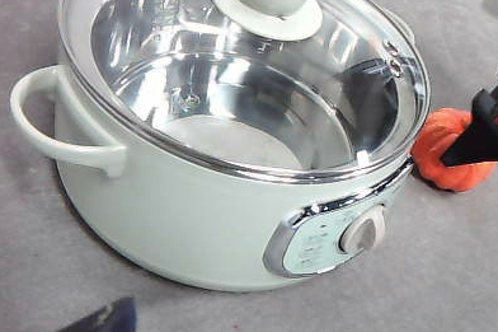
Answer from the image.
**Question:** How far to go forward till I'm level with the lid?
(a) 23 centimetres
(b) 39 centimetres
(c) 66 centimetres
(d) 13 centimetres
**Answer:** (b)

**Question:** The distance from the gripper fingertips to the orange pumpkin is what?
(a) 14 centimetres
(b) 43 centimetres
(c) 24 centimetres
(d) 74 centimetres
**Answer:** (b)

**Question:** Tool tip moves 70 centimetres along its heading. Still short of the pot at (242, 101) afterwards?
(a) Yes
(b) No
**Answer:** (b)

